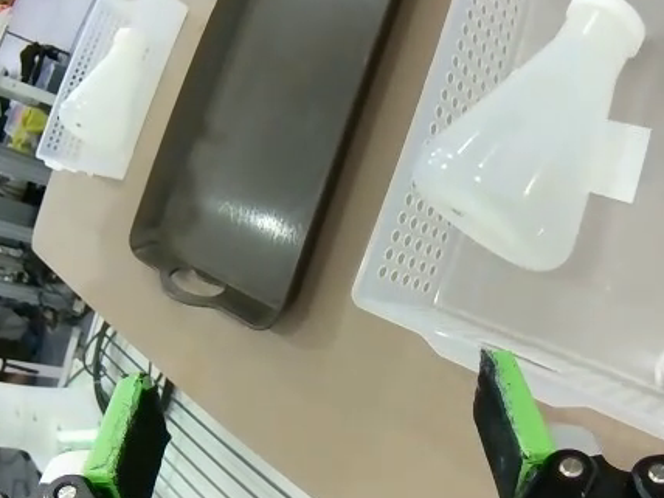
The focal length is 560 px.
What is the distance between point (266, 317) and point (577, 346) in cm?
25.8

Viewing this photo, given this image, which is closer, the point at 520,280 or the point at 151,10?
the point at 520,280

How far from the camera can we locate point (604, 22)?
29.6cm

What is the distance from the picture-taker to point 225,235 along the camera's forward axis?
0.556 m

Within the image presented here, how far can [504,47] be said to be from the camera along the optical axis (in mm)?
377

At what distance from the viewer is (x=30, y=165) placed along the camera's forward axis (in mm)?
2261

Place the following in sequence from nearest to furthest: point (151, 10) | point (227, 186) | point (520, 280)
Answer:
point (520, 280) → point (227, 186) → point (151, 10)

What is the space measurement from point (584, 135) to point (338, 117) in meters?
0.241

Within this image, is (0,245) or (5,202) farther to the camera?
(5,202)

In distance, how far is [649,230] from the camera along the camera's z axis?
0.304 metres

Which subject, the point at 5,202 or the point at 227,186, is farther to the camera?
the point at 5,202

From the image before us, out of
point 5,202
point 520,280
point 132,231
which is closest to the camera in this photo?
point 520,280

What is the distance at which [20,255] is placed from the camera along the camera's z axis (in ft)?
7.694

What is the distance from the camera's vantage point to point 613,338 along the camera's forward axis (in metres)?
0.305

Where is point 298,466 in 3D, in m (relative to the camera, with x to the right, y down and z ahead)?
(-0.026, 0.178, 0.439)

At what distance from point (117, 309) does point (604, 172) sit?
0.578 meters

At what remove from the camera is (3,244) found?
223.5cm

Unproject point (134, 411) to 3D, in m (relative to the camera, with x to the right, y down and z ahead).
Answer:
(-0.044, 0.036, 0.117)

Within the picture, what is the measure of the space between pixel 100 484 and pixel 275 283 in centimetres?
40.1

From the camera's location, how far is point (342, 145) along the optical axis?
1.481 feet

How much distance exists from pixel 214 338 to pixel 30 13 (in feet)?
18.855

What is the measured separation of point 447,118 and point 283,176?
203 millimetres

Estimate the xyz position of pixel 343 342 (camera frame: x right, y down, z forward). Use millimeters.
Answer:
(9, 73, 438)
